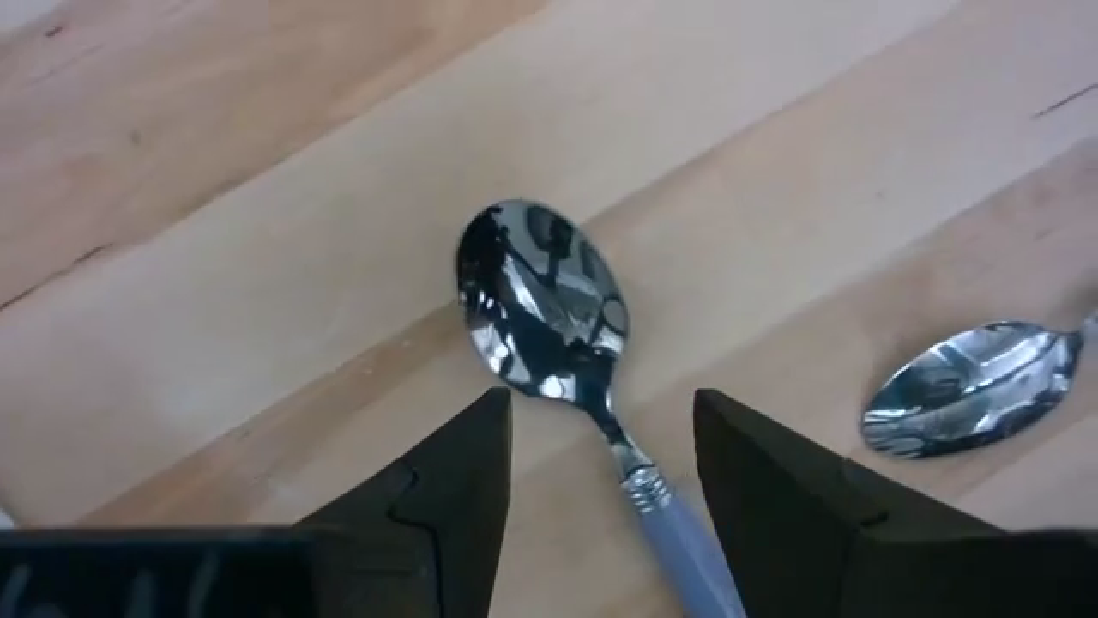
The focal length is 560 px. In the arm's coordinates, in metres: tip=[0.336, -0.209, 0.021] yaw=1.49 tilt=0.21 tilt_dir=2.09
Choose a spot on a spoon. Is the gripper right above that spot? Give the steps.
Spoon: pixel (985, 383)
Going straight down, the gripper lands at: (586, 382)
Error right in the image ≈ 0.105 m
Error up in the image ≈ -0.007 m
Image right, in the arm's axes = (cos(yaw), sin(yaw)) = (cos(1.49), sin(1.49)) = (0.081, 0.997)
Image up, in the arm's axes = (-sin(yaw), cos(yaw)) = (-0.997, 0.081)
Move = error right × image right + error up × image up = 0.105 × (0.081, 0.997) + (-0.007) × (-0.997, 0.081) = (0.015, 0.104) m
Goal = tip + move = (0.336, -0.209) + (0.015, 0.104) = (0.351, -0.105) m
Length of the move = √(0.015² + 0.104²) = 0.105 m
Lined up (within 0.02 m)? 0.105 ≥ 0.02, so no
